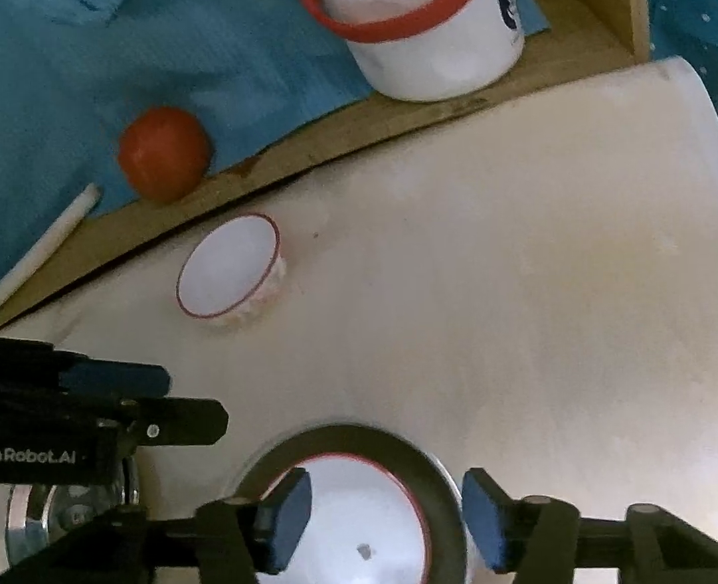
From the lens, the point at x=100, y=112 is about 13.7 in away.
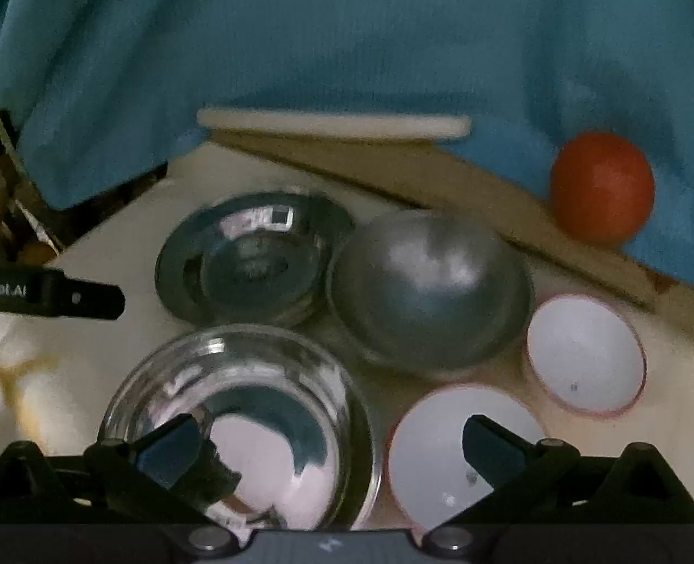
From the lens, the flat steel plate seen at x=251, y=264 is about 13.3 in away.
